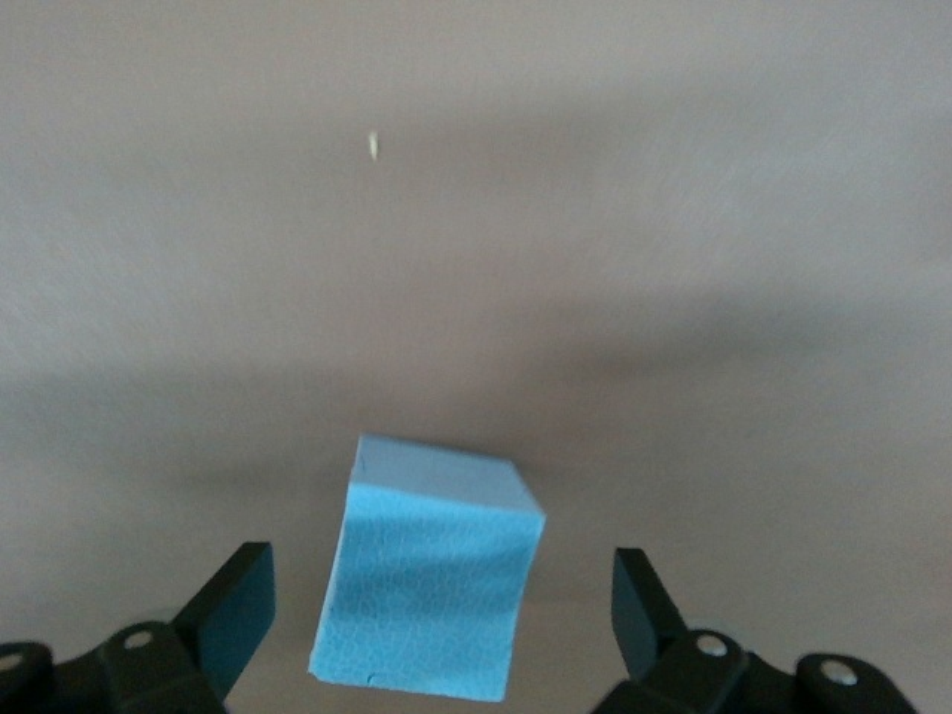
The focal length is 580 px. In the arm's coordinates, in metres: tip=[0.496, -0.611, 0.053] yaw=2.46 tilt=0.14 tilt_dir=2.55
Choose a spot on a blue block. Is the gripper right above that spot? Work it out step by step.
Blue block: at (441, 531)
Spot straight below the gripper: (444, 581)
Error right in the image ~ 0.000 m
Error up in the image ~ 0.016 m
Image right, in the arm's axes = (cos(yaw), sin(yaw)) = (cos(2.46), sin(2.46)) = (-0.777, 0.630)
Image up, in the arm's axes = (-sin(yaw), cos(yaw)) = (-0.630, -0.777)
Move = error right * image right + error up * image up = 0.000 * (-0.777, 0.630) + 0.016 * (-0.630, -0.777) = (-0.010, -0.012) m
New position = tip + move = (0.496, -0.611) + (-0.010, -0.012) = (0.486, -0.623) m
Length of the move = sqrt((-0.010)**2 + (-0.012)**2) = 0.016 m
Lined up (within 0.02 m)? 0.016 < 0.02, so yes
